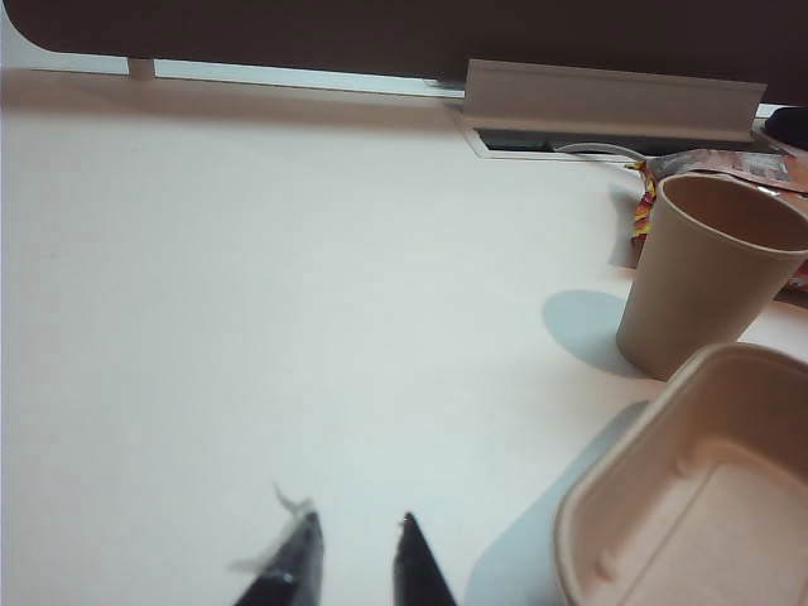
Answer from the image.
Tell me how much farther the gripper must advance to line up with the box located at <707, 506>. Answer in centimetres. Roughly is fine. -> 11 centimetres
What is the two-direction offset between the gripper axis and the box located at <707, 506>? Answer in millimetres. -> 136 millimetres to the right, then 120 millimetres down
